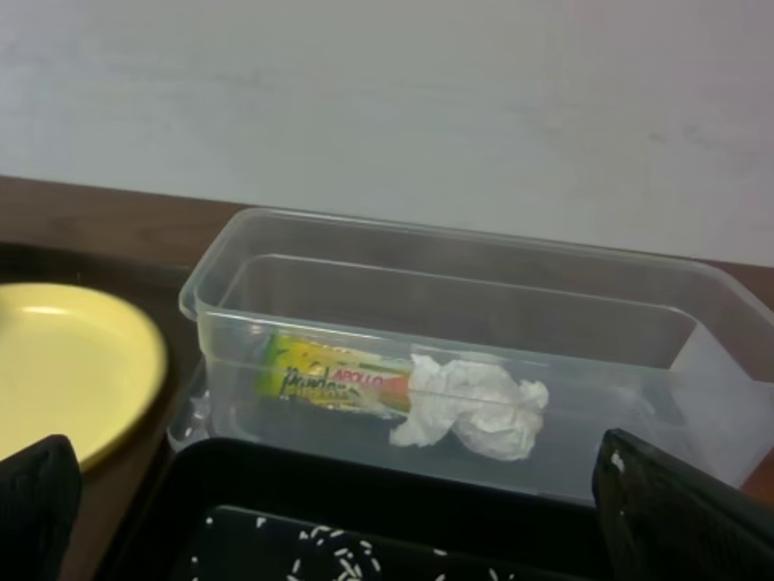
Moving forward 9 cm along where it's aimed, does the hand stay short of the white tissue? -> Yep
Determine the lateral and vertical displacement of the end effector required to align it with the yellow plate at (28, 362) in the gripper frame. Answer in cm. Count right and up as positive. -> [-20.2, -11.9]
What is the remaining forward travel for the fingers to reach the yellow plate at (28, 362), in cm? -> 22.4
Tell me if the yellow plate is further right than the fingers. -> Nope
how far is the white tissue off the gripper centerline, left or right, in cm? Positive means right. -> +7.0
